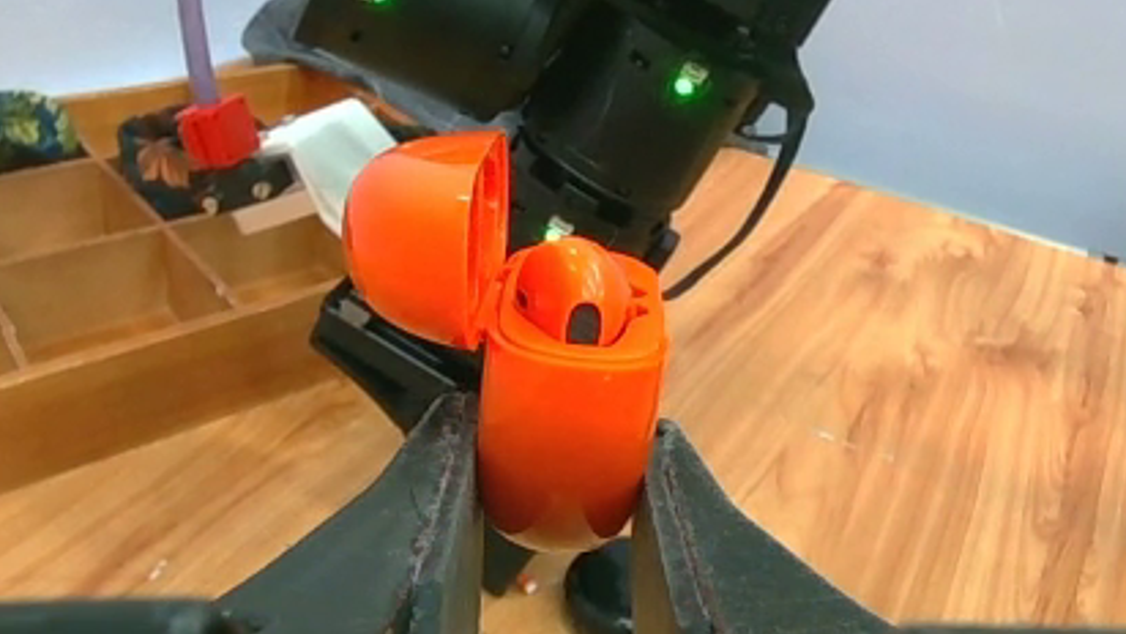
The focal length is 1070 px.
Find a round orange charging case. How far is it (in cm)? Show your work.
Location: (564, 318)
Edges: (425, 139), (634, 505)
Apparent size = sqrt((634 - 425)^2 + (505 - 139)^2) = 421 px
Physical size: about 4.7 cm
Distance = focal length * physical size / apparent size = 1070 * 4.7 / 421 = 11.9 cm
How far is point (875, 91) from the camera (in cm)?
80.3
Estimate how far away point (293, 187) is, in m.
0.34
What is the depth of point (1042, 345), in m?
0.58
